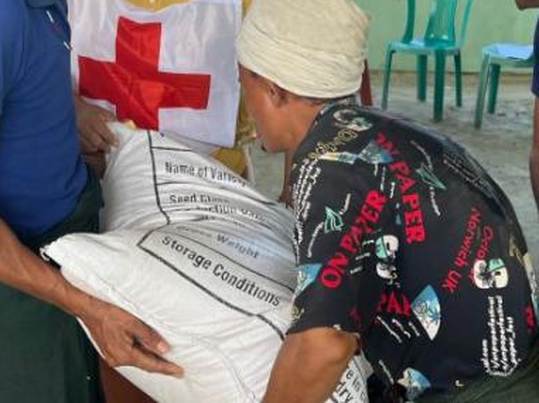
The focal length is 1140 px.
The real-world width of the red cross emblem is close to 19 cm.
Of the two, the red cross emblem and the white head wrap, the farther is the red cross emblem.
